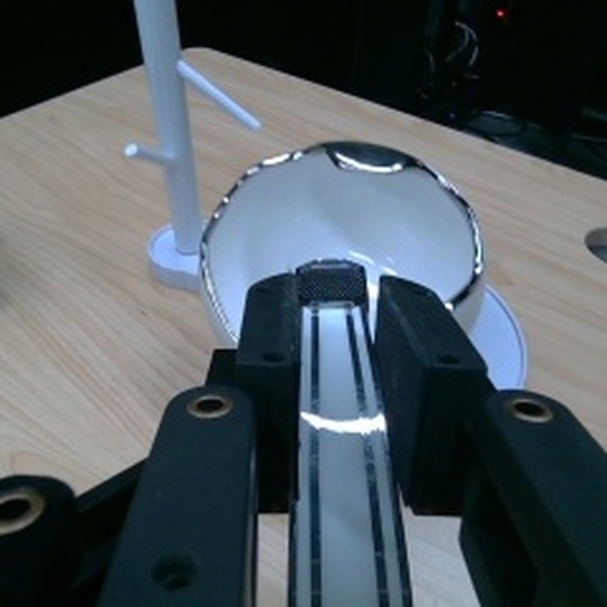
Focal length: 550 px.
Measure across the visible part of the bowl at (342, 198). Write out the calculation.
Real size ≈ 12.7 cm
Edge pixels: (201, 249), (479, 231)
Size in pixels = √((479 - 201)² + (249 - 231)²) = 279 px
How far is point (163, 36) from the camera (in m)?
0.28
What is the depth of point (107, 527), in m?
0.07
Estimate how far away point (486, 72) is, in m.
1.86
